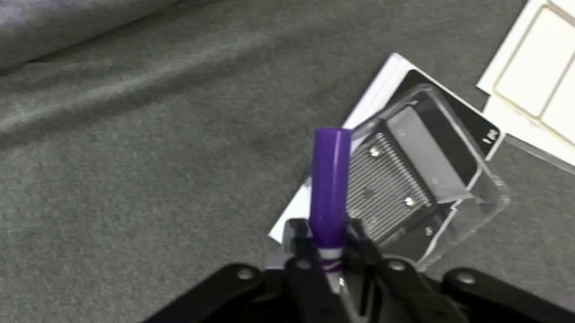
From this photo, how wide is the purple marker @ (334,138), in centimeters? My estimate is 1.3 cm.
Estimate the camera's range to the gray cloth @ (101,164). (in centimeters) Around 34.8 cm.
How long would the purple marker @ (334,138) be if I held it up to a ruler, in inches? It comes to about 2.0 in.
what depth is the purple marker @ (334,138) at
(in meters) Depth: 0.153 m.
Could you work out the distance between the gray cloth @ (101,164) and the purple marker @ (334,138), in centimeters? That's roughly 25.1 cm.
